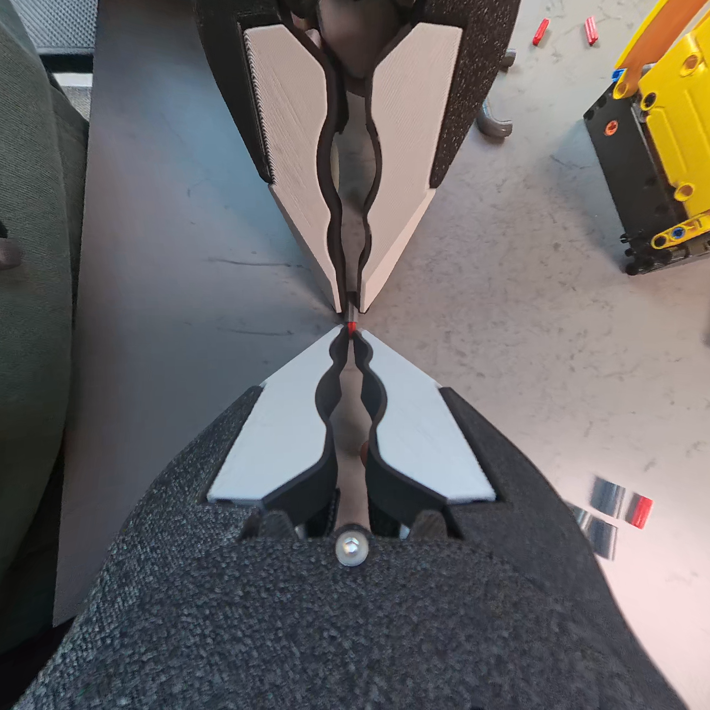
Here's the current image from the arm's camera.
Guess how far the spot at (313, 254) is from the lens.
Roughly 12.9 centimetres
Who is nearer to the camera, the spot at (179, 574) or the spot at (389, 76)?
The spot at (179, 574)
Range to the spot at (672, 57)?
Roughly 13.2 centimetres
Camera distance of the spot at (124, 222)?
Roughly 15.6 centimetres
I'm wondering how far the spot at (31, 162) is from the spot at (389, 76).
Roughly 15.1 centimetres
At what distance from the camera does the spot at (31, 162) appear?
Roughly 12.5 centimetres
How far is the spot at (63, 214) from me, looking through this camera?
Roughly 13.5 centimetres
